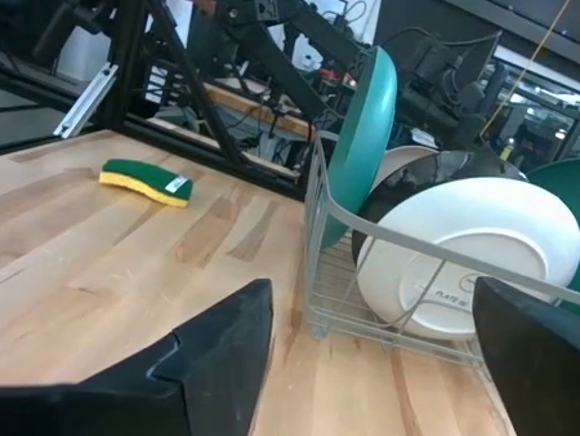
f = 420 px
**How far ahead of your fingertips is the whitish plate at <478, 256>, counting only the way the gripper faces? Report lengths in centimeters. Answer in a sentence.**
Along the tool axis, the whitish plate at <478, 256> sits beyond the tool tip by 23.3 cm.

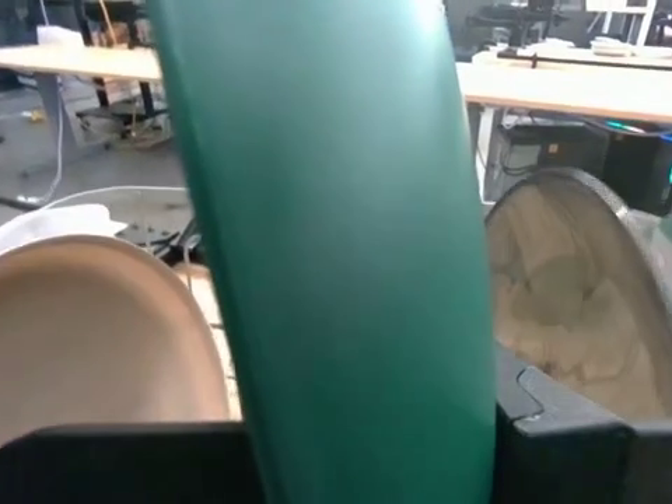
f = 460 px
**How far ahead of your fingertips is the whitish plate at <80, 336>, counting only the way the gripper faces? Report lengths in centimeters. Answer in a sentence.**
Along the tool axis, the whitish plate at <80, 336> sits beyond the tool tip by 11.3 cm.

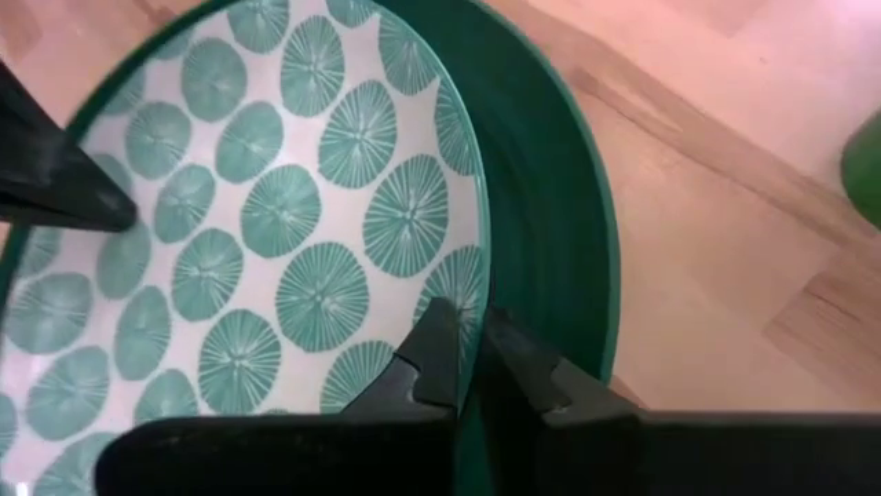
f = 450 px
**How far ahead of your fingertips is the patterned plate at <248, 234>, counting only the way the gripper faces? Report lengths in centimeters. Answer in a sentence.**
Along the tool axis, the patterned plate at <248, 234> sits beyond the tool tip by 6.0 cm.

